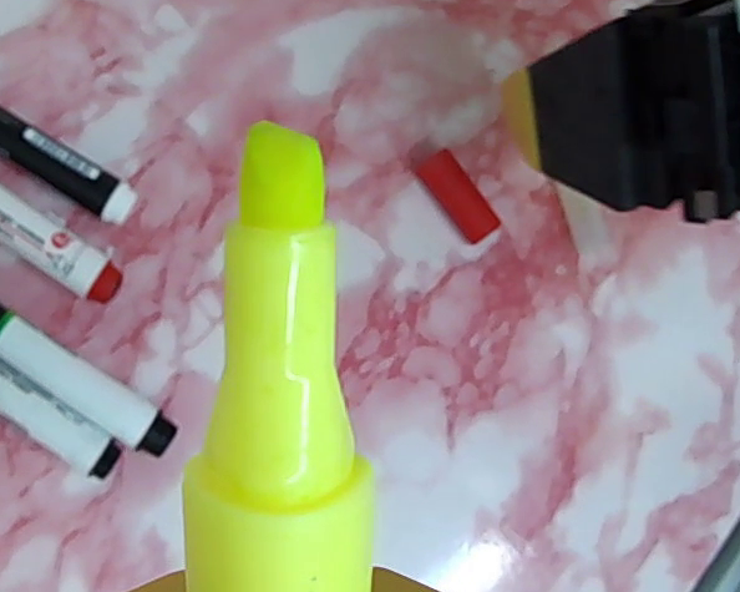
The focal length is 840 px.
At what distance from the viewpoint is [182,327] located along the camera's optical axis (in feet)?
0.933

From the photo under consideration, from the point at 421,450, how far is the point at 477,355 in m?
0.044

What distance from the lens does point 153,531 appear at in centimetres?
26.3

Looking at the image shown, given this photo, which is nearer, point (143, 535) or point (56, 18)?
point (143, 535)

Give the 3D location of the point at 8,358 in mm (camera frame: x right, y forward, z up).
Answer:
(-112, 246, -22)

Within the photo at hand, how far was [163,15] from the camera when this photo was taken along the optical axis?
1.024 ft

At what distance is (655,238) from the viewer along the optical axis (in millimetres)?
378

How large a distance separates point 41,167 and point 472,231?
163 millimetres

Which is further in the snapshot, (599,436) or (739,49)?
(599,436)

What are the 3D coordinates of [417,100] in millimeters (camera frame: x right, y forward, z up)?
(21, 347, 81)

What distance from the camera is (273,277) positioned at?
2.32 inches

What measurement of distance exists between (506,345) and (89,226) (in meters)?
0.165

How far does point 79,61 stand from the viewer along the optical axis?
294 millimetres

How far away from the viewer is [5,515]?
24.6cm

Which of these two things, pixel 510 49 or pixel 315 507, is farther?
pixel 510 49

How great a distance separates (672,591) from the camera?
1.091 feet

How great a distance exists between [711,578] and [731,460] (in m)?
0.056

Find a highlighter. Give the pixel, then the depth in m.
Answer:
(285,318), 0.059 m
